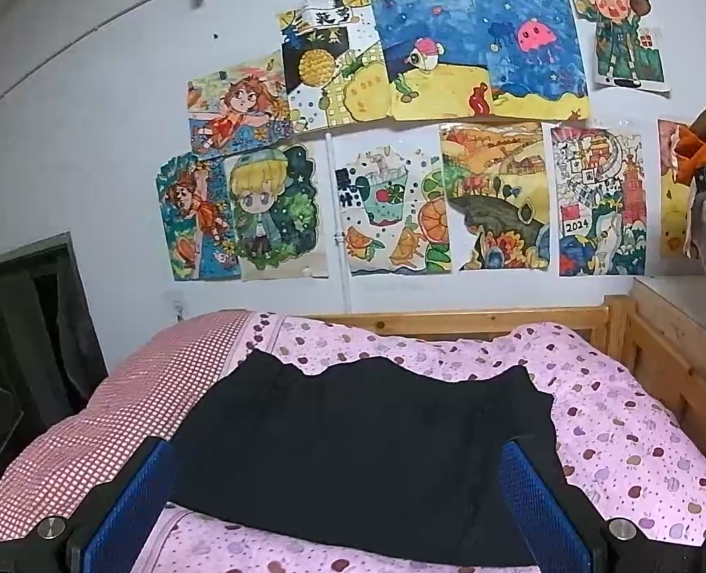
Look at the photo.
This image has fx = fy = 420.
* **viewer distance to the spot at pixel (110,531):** 6.3 centimeters
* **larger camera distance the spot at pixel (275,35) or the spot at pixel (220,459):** The spot at pixel (275,35)
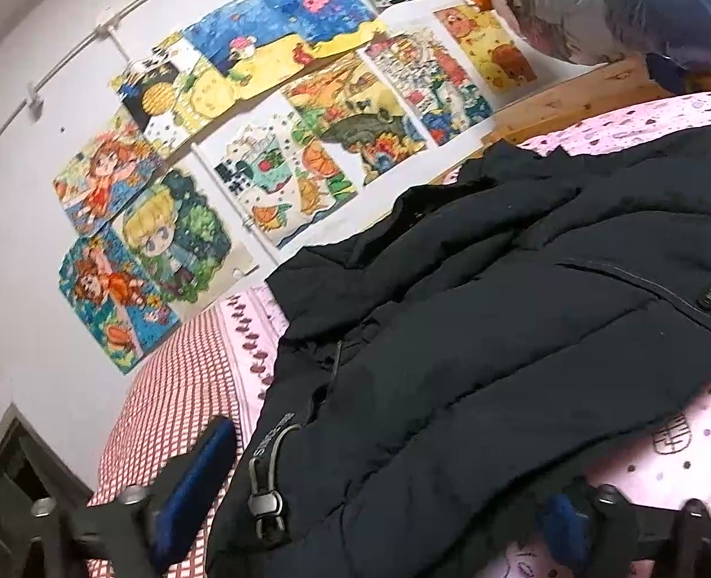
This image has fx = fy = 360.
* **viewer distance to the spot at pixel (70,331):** 77.5 centimeters
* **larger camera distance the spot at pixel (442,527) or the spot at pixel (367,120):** The spot at pixel (367,120)
